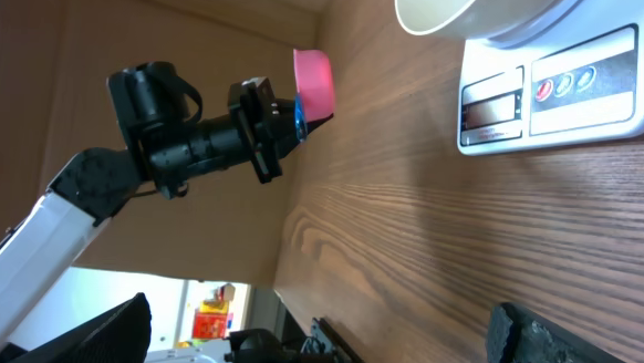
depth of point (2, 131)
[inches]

Maybe 32.1 inches.

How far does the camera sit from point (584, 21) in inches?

Looks like 8.8 inches.

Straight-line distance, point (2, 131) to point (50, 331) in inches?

Straight line: 73.4 inches.

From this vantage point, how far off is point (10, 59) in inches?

That's 32.3 inches.

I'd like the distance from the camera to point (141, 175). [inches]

I'd say 14.4 inches.

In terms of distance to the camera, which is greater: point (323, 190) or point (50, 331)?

The more distant is point (50, 331).

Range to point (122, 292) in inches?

Roughly 86.8 inches.

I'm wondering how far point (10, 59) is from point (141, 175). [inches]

My estimate is 29.4 inches.

